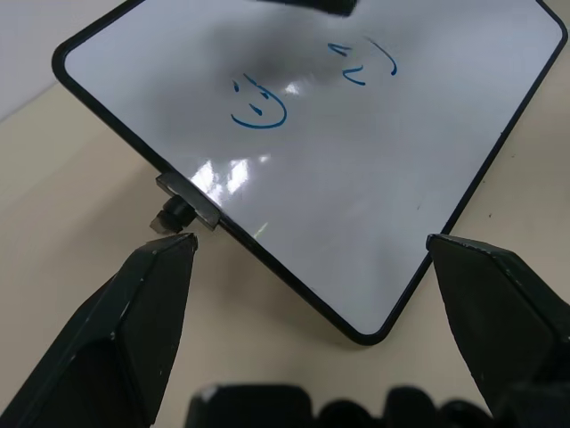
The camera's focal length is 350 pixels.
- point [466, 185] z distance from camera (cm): 19.4
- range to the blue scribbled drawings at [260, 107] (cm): 16.9
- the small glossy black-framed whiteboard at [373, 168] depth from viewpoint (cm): 17.8
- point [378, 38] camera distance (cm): 19.7
